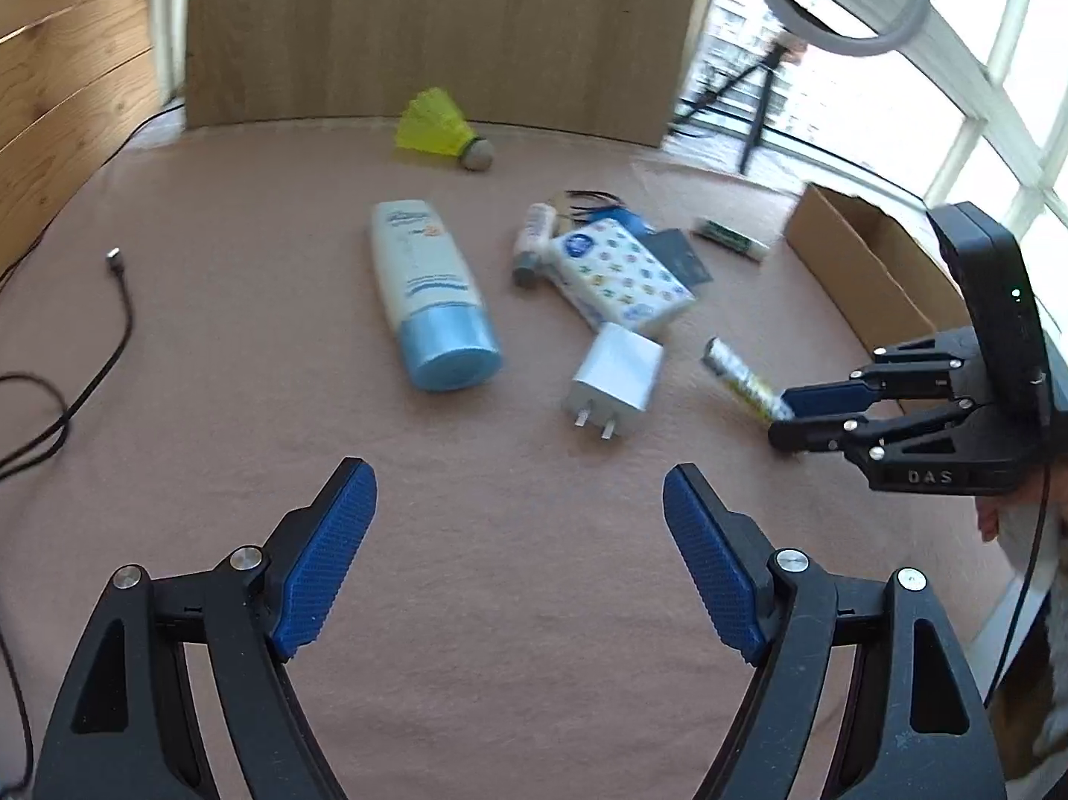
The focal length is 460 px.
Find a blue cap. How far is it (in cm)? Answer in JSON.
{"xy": [449, 344], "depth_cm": 19.5}
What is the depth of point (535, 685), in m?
0.131
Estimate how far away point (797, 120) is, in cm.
66.2
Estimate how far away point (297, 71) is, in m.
0.364
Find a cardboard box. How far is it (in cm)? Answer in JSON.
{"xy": [888, 287], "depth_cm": 27.9}
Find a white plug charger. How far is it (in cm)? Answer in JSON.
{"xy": [619, 371], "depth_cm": 21.0}
